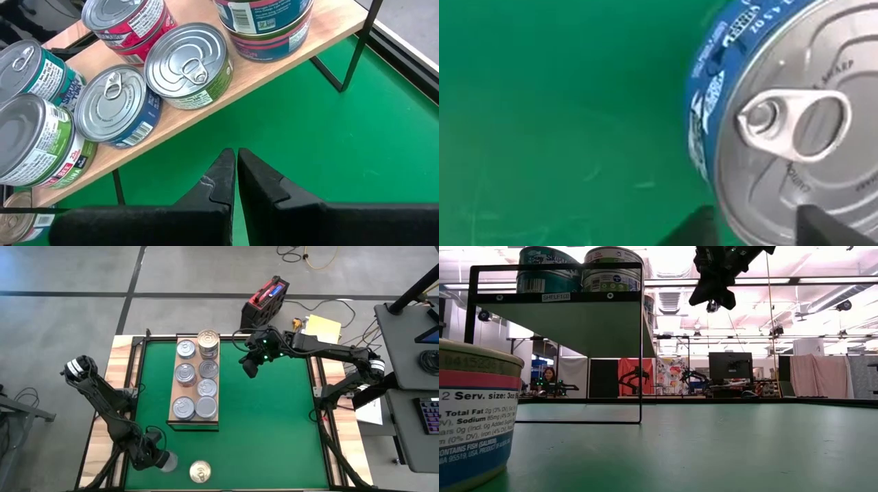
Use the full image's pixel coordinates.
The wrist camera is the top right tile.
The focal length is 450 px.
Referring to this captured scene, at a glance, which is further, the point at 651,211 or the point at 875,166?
the point at 651,211

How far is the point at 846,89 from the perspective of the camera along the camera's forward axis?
0.352 feet

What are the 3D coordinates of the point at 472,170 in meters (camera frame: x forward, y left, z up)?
(0.128, 0.050, -0.013)

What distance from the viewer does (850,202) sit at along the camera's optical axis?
124mm

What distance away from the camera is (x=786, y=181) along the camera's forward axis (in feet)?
0.377

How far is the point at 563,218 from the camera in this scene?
14.1cm

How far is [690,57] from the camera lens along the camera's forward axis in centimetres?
12.8

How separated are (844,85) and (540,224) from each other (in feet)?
0.317

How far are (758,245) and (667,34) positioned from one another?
63 millimetres

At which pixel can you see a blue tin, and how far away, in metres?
(839, 113), 0.108 metres

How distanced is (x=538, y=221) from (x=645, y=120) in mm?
45

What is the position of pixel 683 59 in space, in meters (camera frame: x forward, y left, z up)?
(0.128, -0.007, 0.018)

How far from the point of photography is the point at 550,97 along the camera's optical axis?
0.124 m

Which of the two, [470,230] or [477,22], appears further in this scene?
[470,230]

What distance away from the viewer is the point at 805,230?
8.4cm

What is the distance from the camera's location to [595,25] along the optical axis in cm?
11.8

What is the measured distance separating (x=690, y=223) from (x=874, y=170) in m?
0.062

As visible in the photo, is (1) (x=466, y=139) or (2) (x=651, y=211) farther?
(2) (x=651, y=211)
